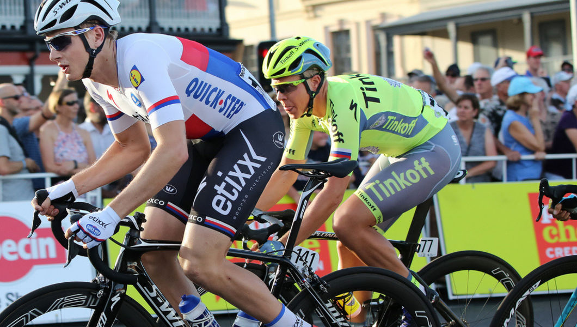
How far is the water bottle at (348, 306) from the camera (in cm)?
744.1
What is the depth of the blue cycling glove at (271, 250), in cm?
715.6
